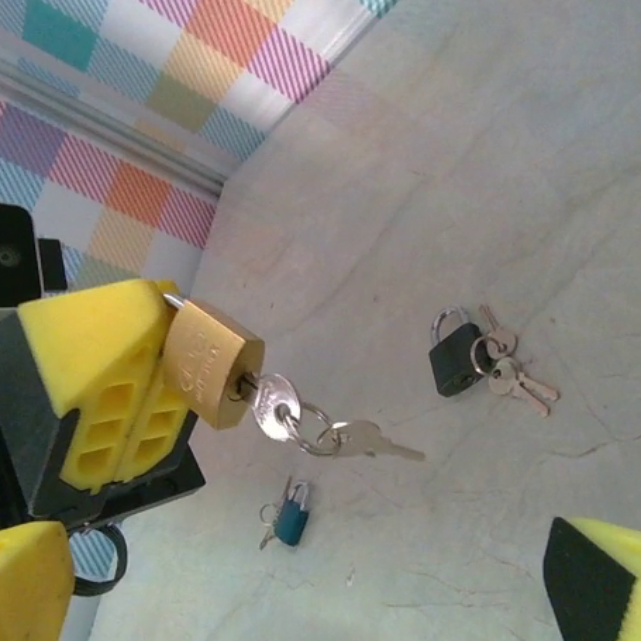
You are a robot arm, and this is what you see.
Is the statement 'the black padlock seen at (454,364) is to the left of the gripper, as the camera sees it' true or false?
false
Counting the black padlock seen at (454,364) and the brass padlock seen at (210,364), how many lie further left in the image than the brass padlock seen at (210,364): one or none?
none
Moving the silver key seen at (276,405) and the small teal padlock seen at (293,519) only sideways so that one eclipses the other as seen from the camera, which gets eclipsed, the small teal padlock seen at (293,519) or the silver key seen at (276,405)?
the small teal padlock
Consider two claims. First: the small teal padlock seen at (293,519) is farther from the lens than the brass padlock seen at (210,364). Second: the brass padlock seen at (210,364) is farther from the lens than the small teal padlock seen at (293,519). Which one is wrong, the first claim or the second claim?
the second claim
